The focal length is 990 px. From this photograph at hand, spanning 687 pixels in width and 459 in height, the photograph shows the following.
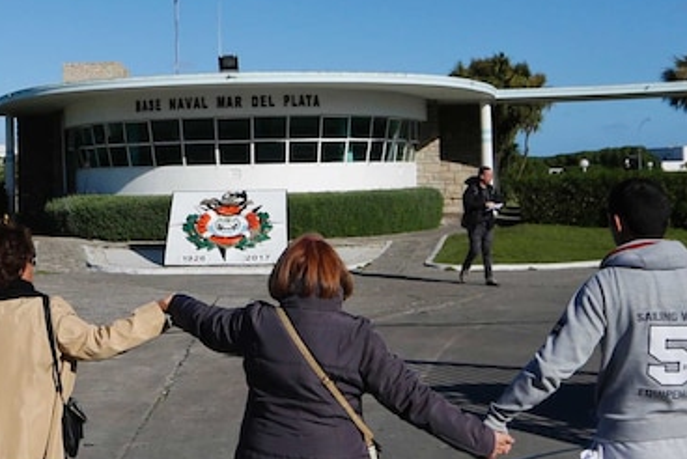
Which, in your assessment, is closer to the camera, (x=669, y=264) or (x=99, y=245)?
(x=669, y=264)

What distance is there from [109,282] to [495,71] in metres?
31.3

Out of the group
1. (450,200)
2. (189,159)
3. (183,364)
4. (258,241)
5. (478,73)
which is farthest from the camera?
(478,73)

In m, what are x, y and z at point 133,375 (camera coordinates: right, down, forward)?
(-2.01, 1.41, 9.33)

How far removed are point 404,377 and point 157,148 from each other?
24278mm

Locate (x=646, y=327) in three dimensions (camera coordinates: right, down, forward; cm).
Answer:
(96, 32, 339)

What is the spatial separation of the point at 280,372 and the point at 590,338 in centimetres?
101

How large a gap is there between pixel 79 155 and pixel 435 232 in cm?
1069

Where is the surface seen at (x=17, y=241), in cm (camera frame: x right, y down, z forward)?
(-127, 5, 375)

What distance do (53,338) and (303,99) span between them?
23.3 m

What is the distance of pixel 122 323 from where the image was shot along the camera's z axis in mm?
3710

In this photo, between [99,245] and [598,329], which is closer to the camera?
[598,329]

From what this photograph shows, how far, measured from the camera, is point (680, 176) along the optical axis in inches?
1116

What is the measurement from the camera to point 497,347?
11.1 m

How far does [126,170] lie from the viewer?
27253mm

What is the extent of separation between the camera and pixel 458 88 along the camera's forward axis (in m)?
28.5

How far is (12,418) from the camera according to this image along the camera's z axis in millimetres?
3548

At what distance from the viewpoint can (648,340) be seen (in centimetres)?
339

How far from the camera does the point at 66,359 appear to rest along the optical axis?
12.3ft

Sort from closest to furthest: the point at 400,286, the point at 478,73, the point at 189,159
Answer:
the point at 400,286 < the point at 189,159 < the point at 478,73

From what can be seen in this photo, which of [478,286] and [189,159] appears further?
[189,159]

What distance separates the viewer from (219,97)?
2630 cm

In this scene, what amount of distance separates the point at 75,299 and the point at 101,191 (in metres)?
13.3
